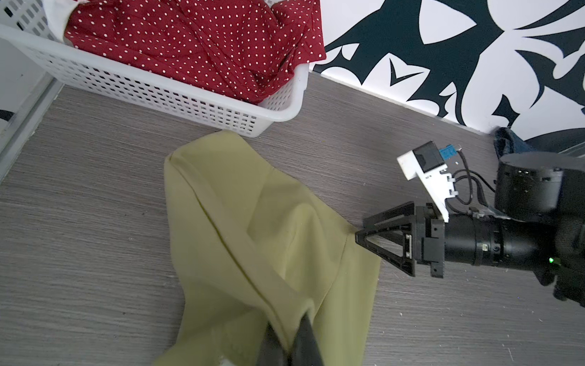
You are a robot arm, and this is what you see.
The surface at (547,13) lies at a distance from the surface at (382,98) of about 0.28 meters.
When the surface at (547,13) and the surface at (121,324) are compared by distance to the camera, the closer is the surface at (121,324).
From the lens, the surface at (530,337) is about 0.42 meters away.
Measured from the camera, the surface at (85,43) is 0.29 meters away.
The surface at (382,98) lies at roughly 0.54 meters from the camera.
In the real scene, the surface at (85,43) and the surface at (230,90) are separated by 0.18 meters, point to point.
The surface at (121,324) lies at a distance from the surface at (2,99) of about 0.30 meters.
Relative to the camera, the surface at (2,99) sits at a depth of 0.29 meters.
